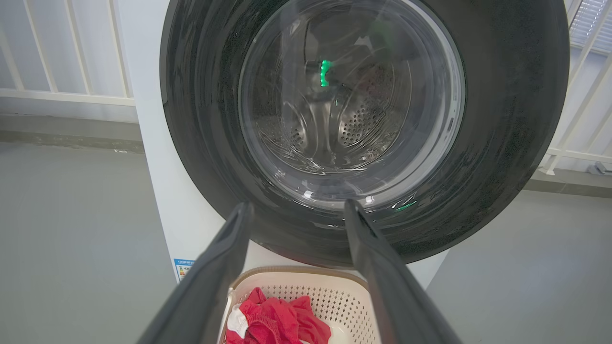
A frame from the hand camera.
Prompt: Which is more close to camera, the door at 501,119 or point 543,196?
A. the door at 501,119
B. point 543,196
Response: A

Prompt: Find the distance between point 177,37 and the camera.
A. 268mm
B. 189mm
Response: A

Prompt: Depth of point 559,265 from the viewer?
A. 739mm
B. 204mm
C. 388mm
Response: A

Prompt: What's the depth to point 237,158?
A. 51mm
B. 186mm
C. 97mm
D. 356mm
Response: D

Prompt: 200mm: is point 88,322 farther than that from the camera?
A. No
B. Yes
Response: B

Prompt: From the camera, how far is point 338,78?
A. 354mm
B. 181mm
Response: A

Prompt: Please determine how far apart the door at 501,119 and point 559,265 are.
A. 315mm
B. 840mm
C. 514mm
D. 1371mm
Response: B

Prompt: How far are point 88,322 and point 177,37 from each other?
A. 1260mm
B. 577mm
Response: B

